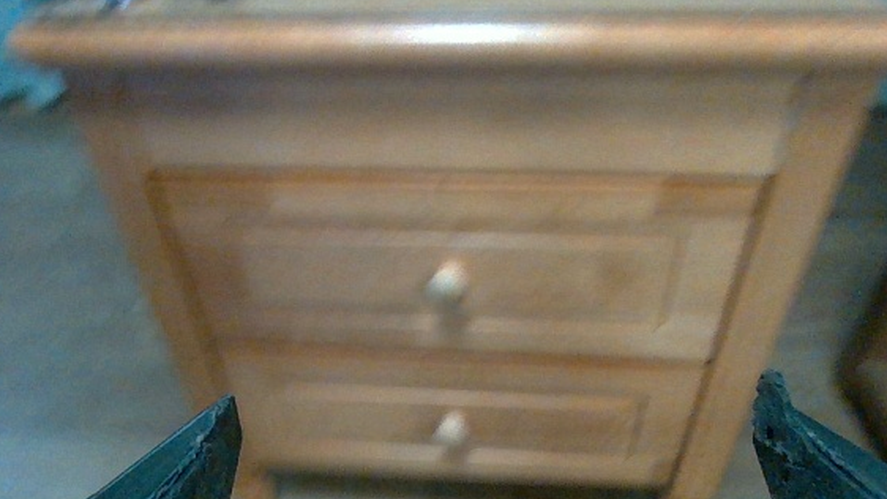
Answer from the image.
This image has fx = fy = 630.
In real life, the drawer at x=592, y=267 is about 14 inches long.
By my estimate, the round knob at x=449, y=286 is 16 inches from the camera.
